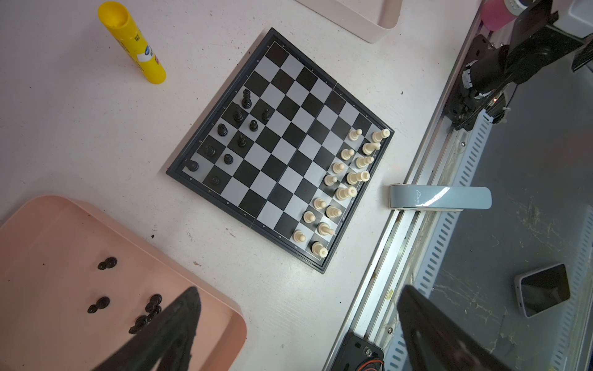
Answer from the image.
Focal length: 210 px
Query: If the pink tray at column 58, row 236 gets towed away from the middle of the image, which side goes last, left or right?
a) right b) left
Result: a)
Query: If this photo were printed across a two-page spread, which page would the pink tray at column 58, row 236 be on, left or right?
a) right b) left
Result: b)
